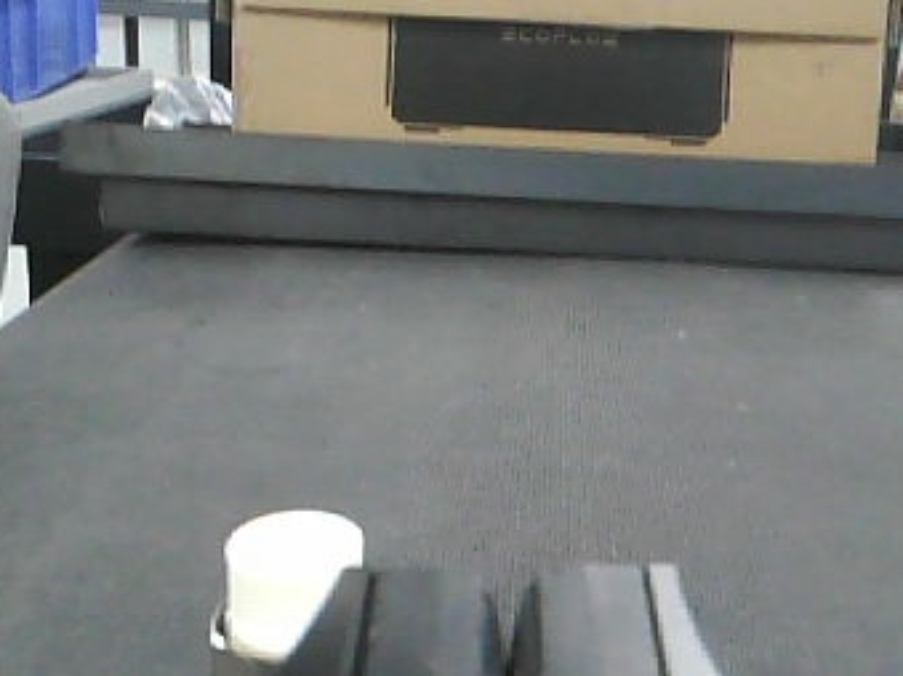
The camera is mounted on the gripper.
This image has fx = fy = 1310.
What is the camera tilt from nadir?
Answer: 71°.
